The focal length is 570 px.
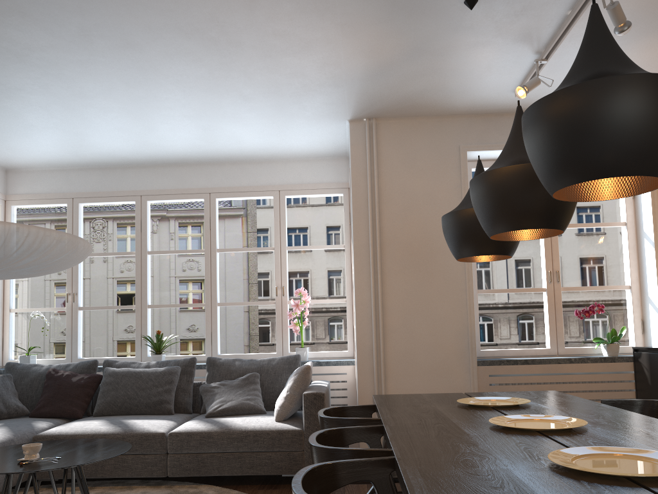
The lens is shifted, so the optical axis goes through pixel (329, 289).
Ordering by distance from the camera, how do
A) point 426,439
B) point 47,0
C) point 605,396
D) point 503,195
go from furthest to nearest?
point 605,396
point 47,0
point 503,195
point 426,439

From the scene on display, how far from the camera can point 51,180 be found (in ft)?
18.7

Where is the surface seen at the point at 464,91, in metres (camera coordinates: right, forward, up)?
(0.99, 4.14, 1.45)

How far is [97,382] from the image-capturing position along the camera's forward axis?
15.7 feet

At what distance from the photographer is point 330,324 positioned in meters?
59.3

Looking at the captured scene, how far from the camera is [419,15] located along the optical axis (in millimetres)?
3136

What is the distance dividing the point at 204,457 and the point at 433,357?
1.88 metres

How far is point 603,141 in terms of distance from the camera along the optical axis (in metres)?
1.37

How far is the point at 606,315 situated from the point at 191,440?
49.9m

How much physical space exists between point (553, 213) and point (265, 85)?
2552 mm

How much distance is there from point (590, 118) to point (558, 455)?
2.97 feet

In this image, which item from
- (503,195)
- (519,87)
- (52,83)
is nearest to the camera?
(503,195)

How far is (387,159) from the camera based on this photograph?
4619 mm

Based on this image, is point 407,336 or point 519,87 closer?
point 519,87

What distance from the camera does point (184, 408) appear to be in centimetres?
473

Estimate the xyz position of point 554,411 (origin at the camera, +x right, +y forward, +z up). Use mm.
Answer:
(1005, 2536, -542)

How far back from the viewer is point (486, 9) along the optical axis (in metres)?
3.10

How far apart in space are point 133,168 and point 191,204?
5804 centimetres

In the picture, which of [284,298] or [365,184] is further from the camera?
[284,298]

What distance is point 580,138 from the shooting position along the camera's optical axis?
1390 mm

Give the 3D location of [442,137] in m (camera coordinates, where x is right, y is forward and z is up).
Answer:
(0.92, 4.62, 1.23)

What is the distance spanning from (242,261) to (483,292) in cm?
5688
